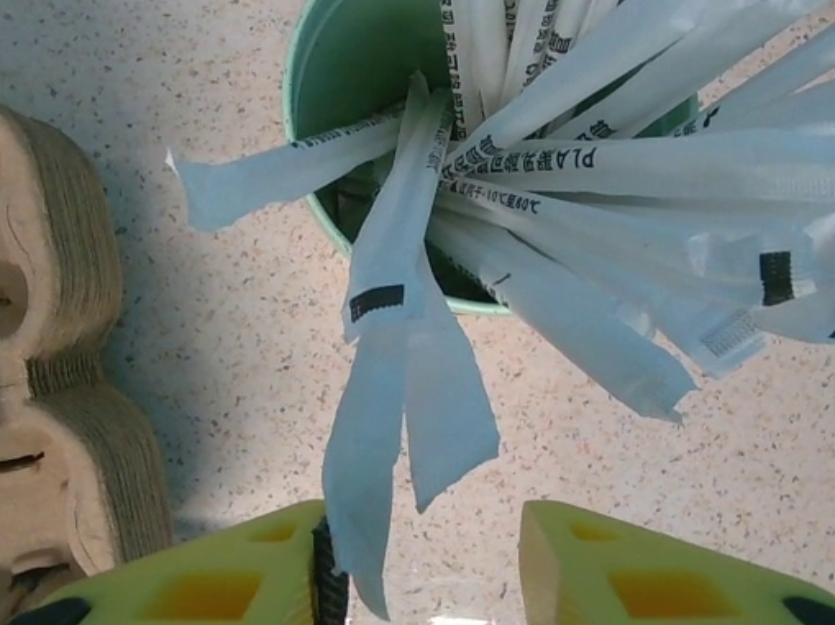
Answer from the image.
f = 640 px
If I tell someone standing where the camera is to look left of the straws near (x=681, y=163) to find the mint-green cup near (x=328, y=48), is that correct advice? yes
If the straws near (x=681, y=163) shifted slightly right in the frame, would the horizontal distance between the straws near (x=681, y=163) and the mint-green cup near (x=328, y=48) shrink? no
